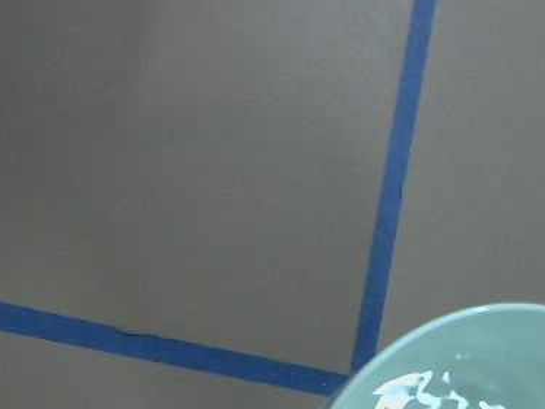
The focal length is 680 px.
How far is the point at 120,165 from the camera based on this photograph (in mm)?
254

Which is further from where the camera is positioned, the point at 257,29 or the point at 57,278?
the point at 257,29

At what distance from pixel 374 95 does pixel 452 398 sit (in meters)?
0.12

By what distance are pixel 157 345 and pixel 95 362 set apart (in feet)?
0.08

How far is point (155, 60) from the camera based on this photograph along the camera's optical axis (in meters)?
0.26

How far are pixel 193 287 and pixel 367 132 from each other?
95mm

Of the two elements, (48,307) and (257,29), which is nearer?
(48,307)

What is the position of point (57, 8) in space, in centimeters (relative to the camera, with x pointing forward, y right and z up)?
(25.0, -8.0, 7.4)

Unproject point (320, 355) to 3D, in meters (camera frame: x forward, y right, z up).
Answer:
(0.273, 0.019, -0.060)

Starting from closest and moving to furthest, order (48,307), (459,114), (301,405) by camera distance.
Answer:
(48,307) → (301,405) → (459,114)

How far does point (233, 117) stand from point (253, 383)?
0.343ft

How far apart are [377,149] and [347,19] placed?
0.06m

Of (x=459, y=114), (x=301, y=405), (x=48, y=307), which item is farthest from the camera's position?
(x=459, y=114)

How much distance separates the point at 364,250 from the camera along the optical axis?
0.28m

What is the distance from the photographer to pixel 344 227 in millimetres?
278

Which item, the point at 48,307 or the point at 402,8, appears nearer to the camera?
the point at 48,307

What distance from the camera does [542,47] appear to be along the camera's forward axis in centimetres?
30.6

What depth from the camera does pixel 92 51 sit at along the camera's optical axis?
0.830 ft

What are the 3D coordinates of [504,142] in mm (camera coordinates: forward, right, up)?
(299, 100, 27)

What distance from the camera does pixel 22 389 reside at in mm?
242

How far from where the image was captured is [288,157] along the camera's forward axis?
272 mm

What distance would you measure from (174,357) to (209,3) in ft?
0.45

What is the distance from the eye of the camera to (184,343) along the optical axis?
0.847 feet
